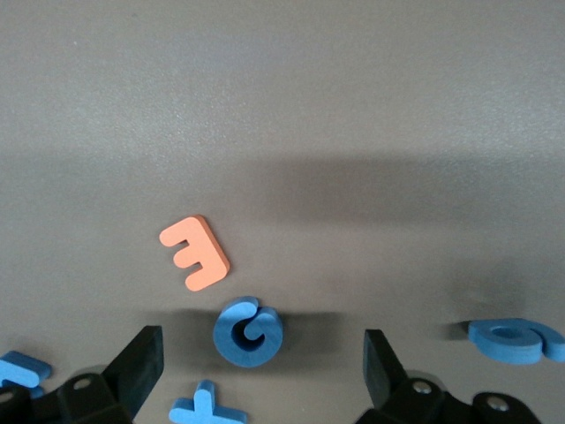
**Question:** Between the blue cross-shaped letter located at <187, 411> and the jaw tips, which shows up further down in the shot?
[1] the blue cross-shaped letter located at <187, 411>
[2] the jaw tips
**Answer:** [1] the blue cross-shaped letter located at <187, 411>

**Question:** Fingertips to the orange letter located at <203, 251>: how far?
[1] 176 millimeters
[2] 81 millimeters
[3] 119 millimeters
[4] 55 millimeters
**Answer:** [4] 55 millimeters

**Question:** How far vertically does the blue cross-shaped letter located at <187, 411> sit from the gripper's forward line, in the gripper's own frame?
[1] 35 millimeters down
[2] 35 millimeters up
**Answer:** [1] 35 millimeters down

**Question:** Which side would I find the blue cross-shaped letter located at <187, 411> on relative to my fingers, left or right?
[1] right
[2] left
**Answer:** [2] left

